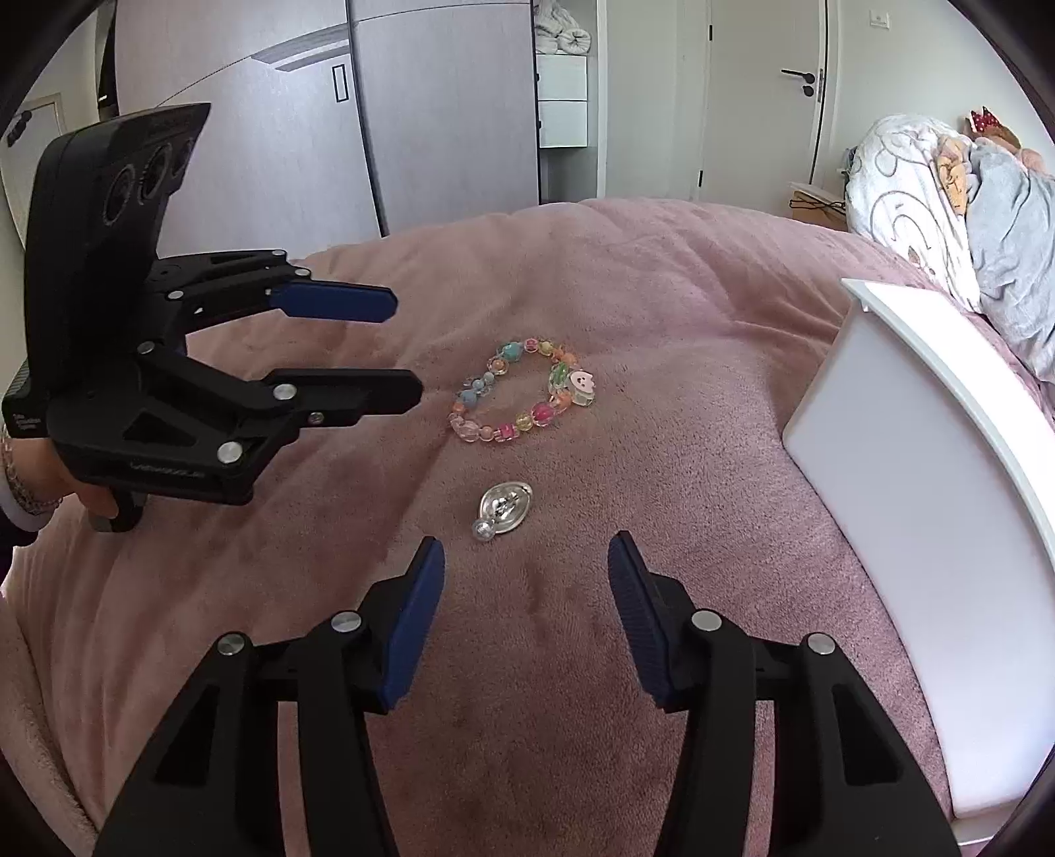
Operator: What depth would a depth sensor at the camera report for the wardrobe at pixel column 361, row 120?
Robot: I'd say 92.8 centimetres.
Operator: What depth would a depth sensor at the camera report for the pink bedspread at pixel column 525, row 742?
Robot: I'd say 11.0 centimetres.
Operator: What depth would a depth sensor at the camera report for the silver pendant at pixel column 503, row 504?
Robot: I'd say 16.6 centimetres.
